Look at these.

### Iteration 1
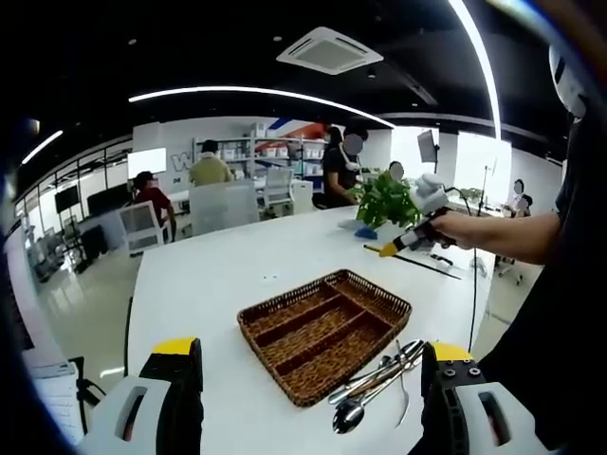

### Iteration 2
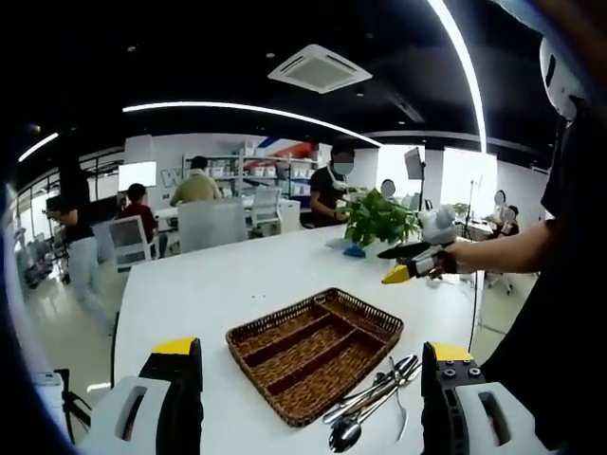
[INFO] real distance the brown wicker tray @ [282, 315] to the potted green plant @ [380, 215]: 58 cm
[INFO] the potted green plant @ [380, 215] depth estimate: 83 cm
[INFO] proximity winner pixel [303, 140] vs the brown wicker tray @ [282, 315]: the brown wicker tray @ [282, 315]
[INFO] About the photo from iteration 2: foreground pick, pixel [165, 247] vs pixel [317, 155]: pixel [165, 247]
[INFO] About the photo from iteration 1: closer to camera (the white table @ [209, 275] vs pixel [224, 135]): the white table @ [209, 275]
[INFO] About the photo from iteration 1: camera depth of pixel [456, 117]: 333 cm
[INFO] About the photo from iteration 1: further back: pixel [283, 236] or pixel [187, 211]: pixel [187, 211]
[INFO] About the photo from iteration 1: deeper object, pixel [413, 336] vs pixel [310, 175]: pixel [310, 175]
